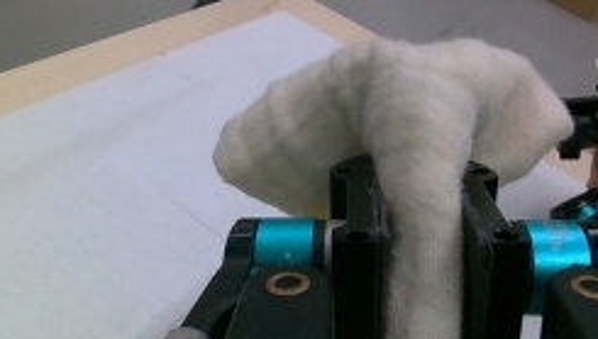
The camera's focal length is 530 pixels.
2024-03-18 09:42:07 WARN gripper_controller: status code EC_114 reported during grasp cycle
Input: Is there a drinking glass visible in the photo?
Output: No, there is no drinking glass visible in the photo.
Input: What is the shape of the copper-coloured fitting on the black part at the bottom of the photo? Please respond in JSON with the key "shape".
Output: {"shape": "ring"}
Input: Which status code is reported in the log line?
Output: EC_114
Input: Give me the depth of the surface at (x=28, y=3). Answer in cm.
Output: 173.7 centimetres
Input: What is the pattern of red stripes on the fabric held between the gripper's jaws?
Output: The fabric is plain off-white, without red stripes.
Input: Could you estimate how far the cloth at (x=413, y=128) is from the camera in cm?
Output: 9.6 centimetres
